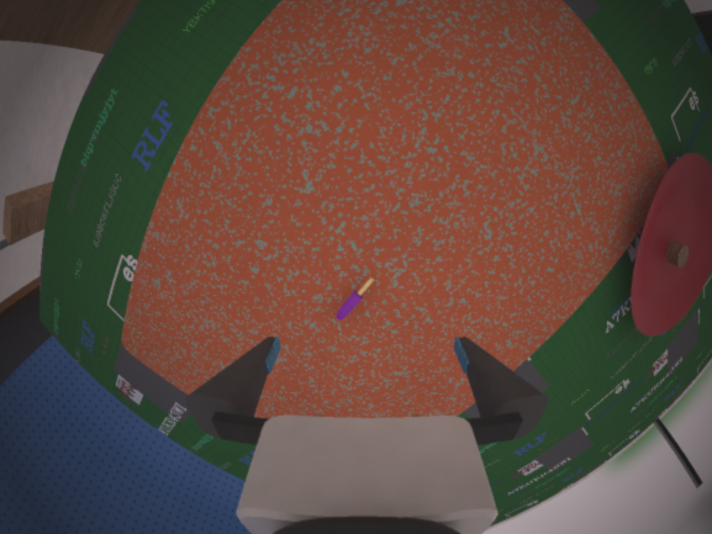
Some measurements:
From this vantage point, how far off is the plug at (353, 301)? [centimetres] Round it. Leave out the unit.
23

Based on this photo, what's the distance between the plug at (353, 301) and the surface at (204, 324)? [centimetres] Round it. Leave out the unit.
15

Checking: how far is the surface at (247, 220) from my camera right now? [centimetres] Round it. Leave out the unit.
21

How far back from the lens is the cylinder at (676, 253)? [centimetres] Round it. Leave out the unit.
18

What's the distance to the plate at (669, 223) from the camera position? [centimetres] Round it. Leave out the unit.
19

Let me know the depth of the surface at (204, 324). [centimetres] Round it. Leave out the unit.
25

Check if the surface at (425, 339) is closer to camera than the surface at (164, 411). Return a boolean.
True

Would the surface at (411, 202) be more than 50 cm from the camera in this shot? Return a boolean.
False

